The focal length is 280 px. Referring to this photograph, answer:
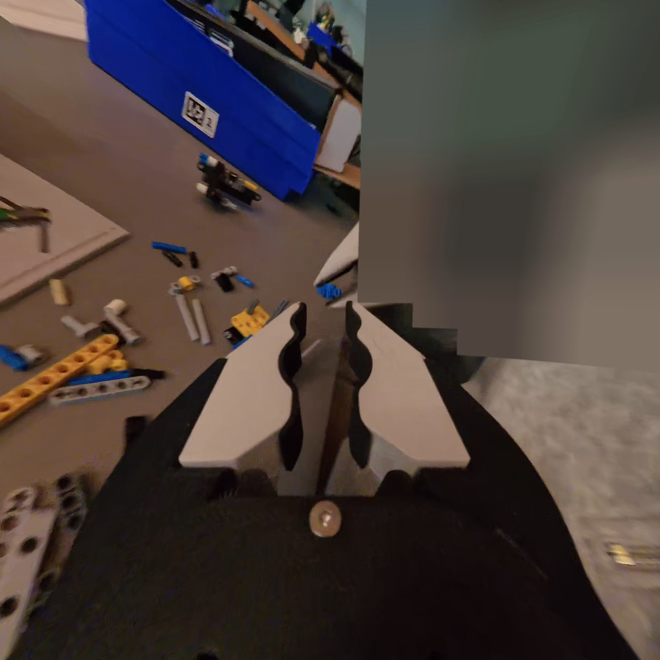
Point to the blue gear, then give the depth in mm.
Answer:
[328, 291], 157 mm

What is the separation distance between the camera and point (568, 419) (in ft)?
0.643

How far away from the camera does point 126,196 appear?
23.6cm

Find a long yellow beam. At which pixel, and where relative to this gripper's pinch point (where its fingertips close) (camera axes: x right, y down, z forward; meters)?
(53,375), offset (-0.131, 0.036, -0.021)

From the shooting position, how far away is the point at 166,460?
6.3cm

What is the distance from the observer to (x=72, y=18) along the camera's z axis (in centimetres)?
36.0

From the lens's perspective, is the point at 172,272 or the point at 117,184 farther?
the point at 117,184

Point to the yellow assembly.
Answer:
(250,321)

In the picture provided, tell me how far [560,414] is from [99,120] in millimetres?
484

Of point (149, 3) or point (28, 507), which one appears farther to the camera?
point (149, 3)

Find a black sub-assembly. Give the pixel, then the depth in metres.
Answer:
(221, 181), 0.306 metres

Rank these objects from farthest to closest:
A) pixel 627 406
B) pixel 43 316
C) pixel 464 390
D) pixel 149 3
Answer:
pixel 149 3 > pixel 627 406 > pixel 43 316 > pixel 464 390

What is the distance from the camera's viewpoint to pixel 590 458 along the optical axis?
172 millimetres

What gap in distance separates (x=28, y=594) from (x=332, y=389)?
0.617 feet

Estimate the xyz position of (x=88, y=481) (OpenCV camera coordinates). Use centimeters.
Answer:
(-10.8, 6.8, 12.3)

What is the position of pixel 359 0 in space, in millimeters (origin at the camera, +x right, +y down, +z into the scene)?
(504, -5661, 4753)

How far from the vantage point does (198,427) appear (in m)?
0.071

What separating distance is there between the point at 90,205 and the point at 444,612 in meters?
0.293

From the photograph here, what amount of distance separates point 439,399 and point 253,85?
39.4cm

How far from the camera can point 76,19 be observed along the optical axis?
36.6 centimetres

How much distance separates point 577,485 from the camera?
0.169 m
